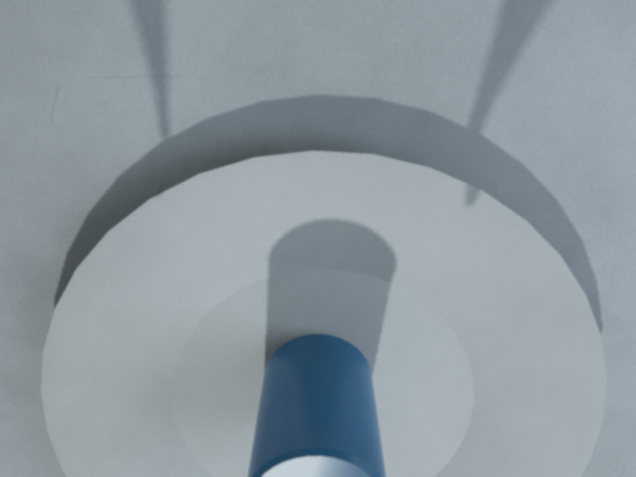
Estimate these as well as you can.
The depth of the plate at (344, 267) is 17.8cm.
The point at (270, 105) has a depth from the camera of 16.3cm.
The cylinder at (317, 412) is at a depth of 14.9cm.
Straight-line distance, the cylinder at (317, 412) to the plate at (344, 267): 4.9cm.
The distance between the lens and the point at (471, 29) is 15.5cm.
